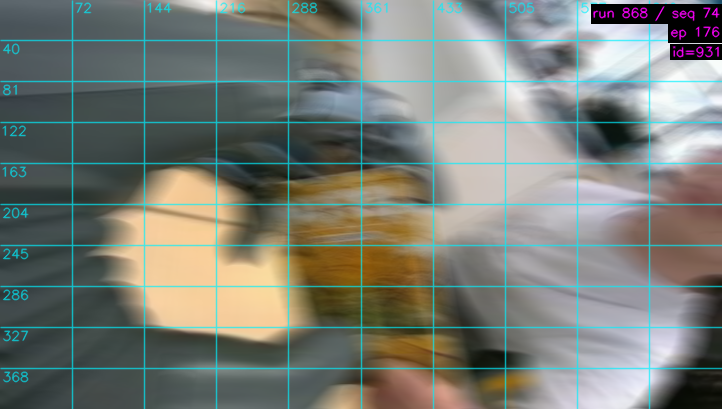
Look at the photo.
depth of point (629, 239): 459 millimeters
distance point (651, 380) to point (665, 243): 155 millimeters
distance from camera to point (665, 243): 426 millimeters
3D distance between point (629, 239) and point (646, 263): 33 millimeters
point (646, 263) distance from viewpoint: 442 millimeters
